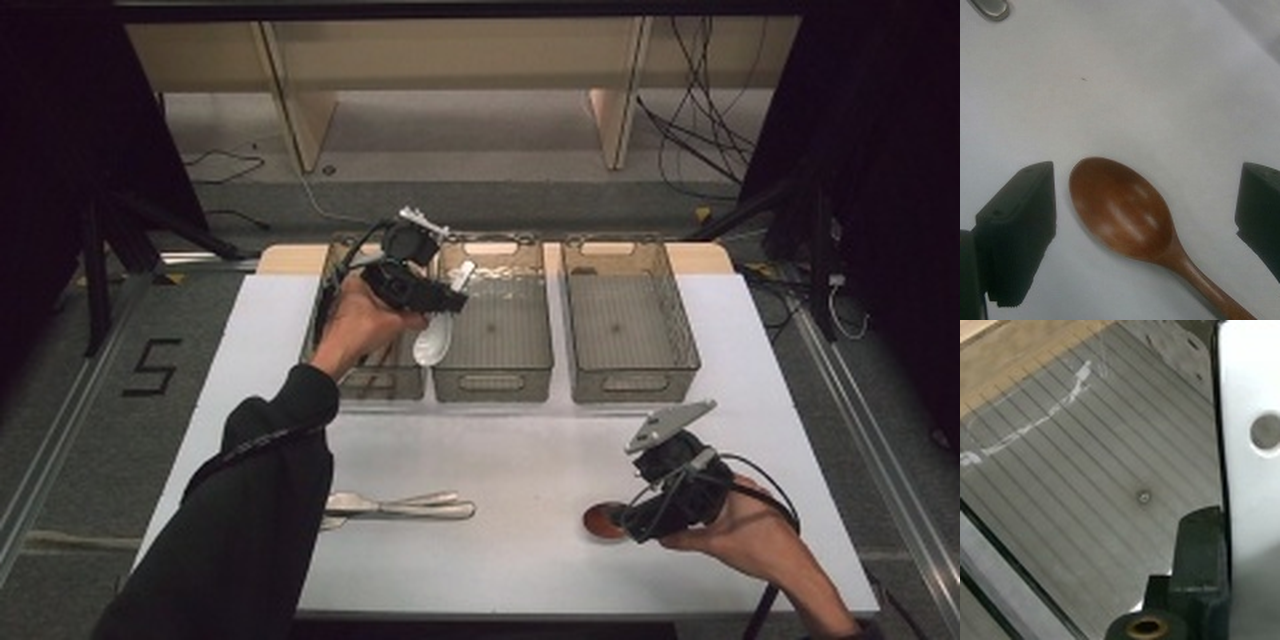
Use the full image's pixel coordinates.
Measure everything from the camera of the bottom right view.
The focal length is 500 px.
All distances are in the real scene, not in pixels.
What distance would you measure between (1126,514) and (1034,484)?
5.4 centimetres

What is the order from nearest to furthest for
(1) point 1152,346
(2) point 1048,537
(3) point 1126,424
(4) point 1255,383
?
(4) point 1255,383 < (2) point 1048,537 < (3) point 1126,424 < (1) point 1152,346

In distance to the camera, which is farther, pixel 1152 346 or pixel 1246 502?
pixel 1152 346

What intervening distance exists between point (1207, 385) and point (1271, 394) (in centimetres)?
22.7

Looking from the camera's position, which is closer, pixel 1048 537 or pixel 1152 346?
pixel 1048 537

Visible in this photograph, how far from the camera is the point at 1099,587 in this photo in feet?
0.854

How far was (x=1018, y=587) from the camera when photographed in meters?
0.260

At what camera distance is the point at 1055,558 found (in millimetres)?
270

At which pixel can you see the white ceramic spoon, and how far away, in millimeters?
[1264, 468], 87 millimeters

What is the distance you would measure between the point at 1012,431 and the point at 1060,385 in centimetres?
4.2

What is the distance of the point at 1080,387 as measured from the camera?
0.324 meters

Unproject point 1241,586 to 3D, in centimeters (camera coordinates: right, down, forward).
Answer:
(2.3, 2.0, 9.1)

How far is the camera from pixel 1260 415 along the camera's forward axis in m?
0.086

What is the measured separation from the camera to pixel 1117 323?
348 mm

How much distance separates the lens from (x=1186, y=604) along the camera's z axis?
0.242 feet

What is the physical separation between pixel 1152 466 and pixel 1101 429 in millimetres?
39

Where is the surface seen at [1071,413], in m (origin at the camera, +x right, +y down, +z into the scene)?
(-0.027, -0.040, 0.315)

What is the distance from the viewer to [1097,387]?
0.323 m
